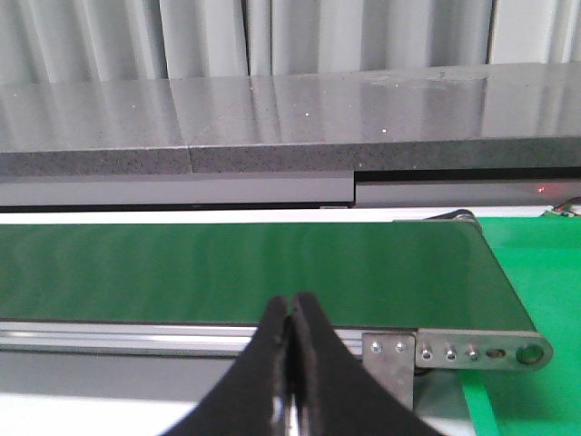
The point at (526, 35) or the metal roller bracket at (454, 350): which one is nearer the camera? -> the metal roller bracket at (454, 350)
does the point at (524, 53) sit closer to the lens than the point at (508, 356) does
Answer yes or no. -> no
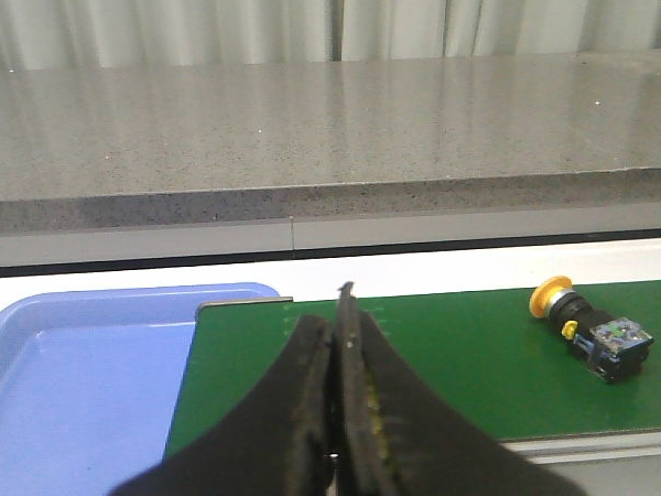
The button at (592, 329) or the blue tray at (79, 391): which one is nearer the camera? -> the button
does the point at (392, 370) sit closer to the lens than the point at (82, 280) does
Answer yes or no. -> yes
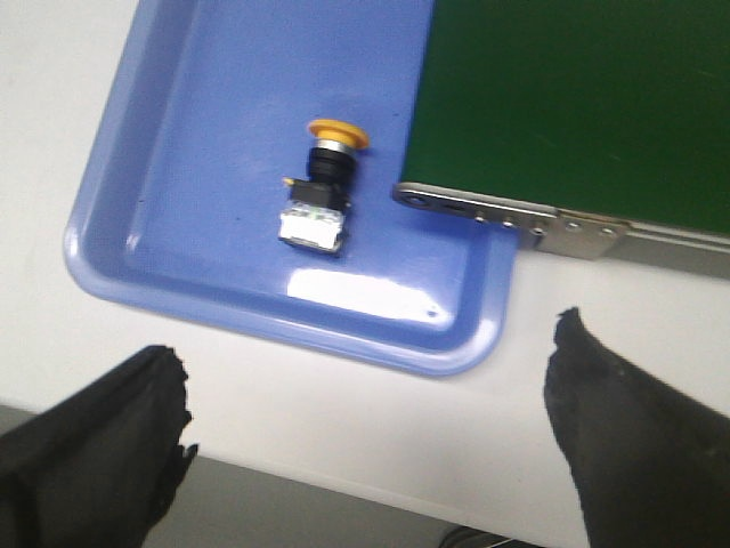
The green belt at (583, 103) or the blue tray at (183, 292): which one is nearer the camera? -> the green belt
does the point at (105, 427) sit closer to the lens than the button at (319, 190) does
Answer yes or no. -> yes
